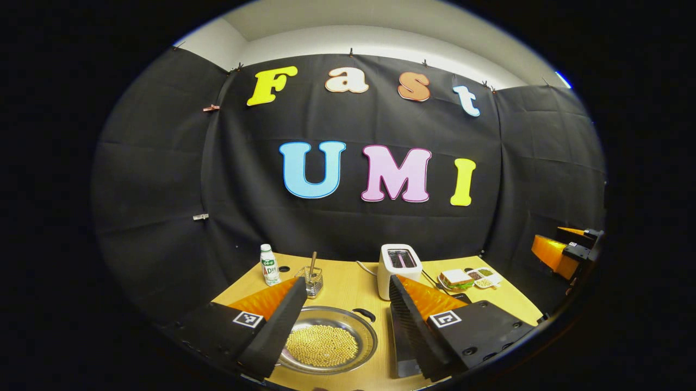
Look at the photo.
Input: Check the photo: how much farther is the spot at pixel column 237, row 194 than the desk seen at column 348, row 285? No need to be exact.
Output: about 9 inches
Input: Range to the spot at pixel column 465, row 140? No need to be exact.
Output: about 31 inches
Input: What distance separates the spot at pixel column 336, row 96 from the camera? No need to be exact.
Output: about 30 inches
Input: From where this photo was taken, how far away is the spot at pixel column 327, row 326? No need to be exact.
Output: about 14 inches
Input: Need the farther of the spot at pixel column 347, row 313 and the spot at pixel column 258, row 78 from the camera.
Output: the spot at pixel column 258, row 78
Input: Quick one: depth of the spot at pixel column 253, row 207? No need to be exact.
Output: about 33 inches
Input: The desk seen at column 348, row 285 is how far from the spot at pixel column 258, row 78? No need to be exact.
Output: about 55 inches
